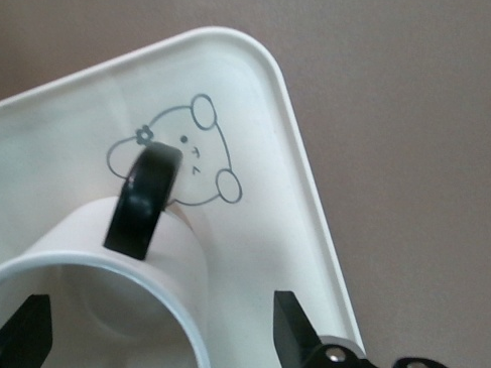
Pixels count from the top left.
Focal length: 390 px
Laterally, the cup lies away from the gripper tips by 2 centimetres left.
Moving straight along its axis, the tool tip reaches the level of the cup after 6 centimetres.
